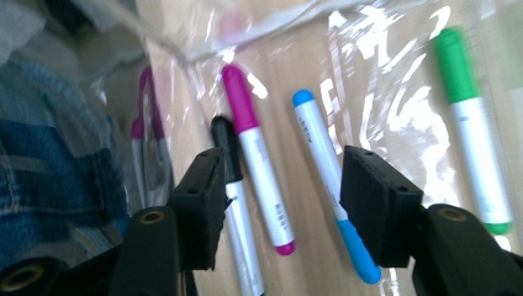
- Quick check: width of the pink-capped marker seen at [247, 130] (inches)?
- 0.6 in
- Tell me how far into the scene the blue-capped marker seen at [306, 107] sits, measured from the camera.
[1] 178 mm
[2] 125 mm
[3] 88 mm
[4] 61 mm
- [1]
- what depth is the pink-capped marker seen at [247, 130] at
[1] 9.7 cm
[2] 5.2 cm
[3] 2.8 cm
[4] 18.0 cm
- [4]
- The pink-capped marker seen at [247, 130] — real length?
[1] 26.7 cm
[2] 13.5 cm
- [2]
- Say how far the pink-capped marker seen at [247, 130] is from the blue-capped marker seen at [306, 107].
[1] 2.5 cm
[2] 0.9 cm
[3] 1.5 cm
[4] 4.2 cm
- [4]
